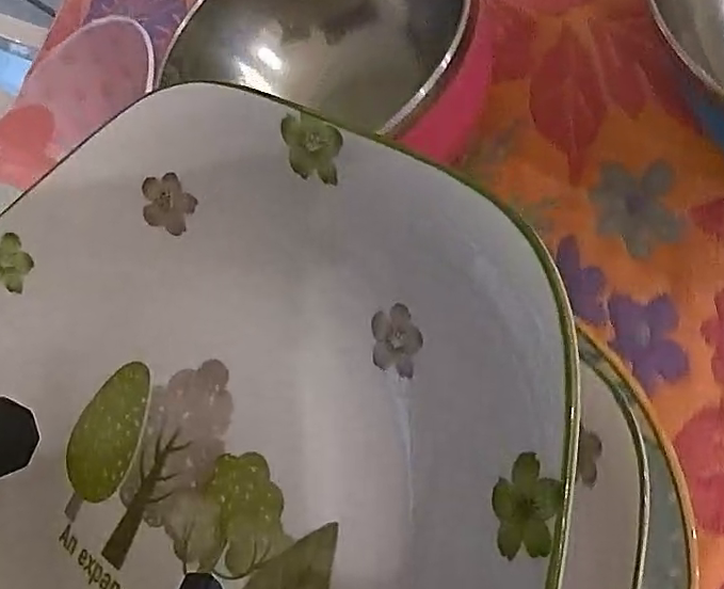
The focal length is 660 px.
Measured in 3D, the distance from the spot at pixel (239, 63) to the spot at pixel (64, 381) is 16cm.
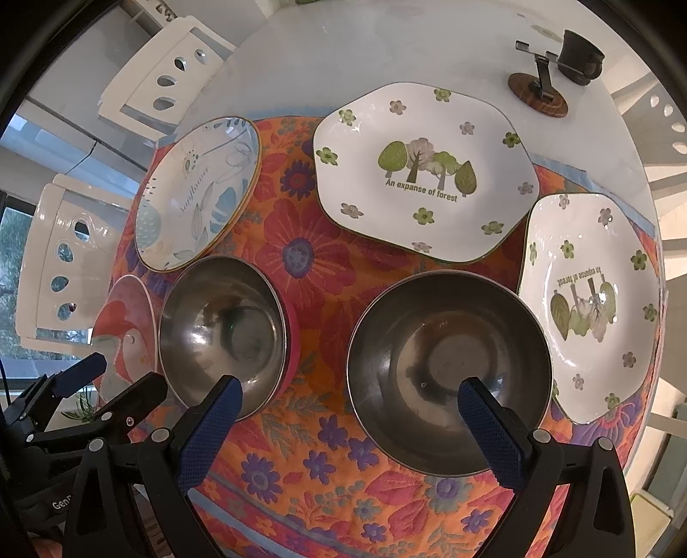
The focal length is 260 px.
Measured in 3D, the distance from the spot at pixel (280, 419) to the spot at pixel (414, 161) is 27cm.
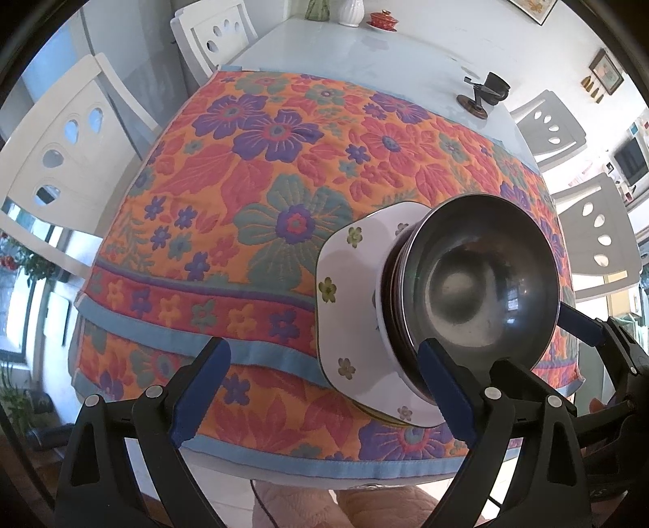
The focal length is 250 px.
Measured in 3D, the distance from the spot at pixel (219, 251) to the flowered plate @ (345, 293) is 12cm.
